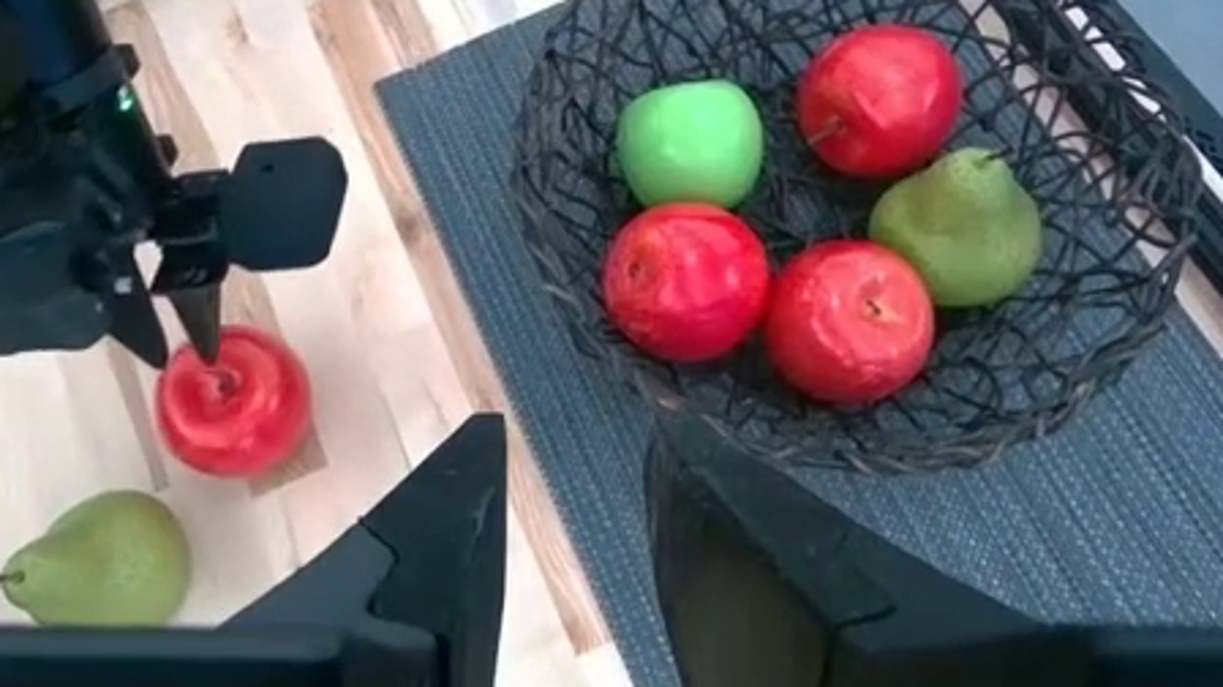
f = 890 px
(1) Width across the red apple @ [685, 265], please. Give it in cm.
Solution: 8.0 centimeters
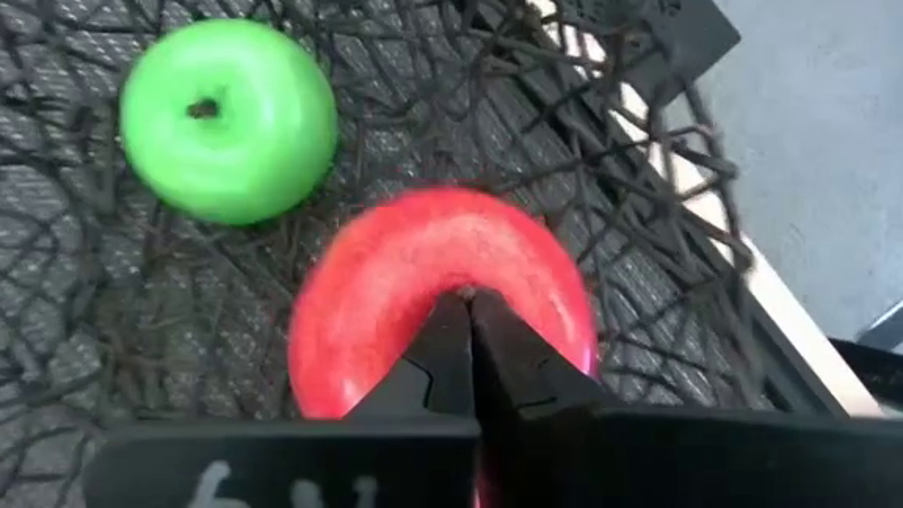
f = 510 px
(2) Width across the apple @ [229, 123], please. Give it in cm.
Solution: 7.6 centimeters
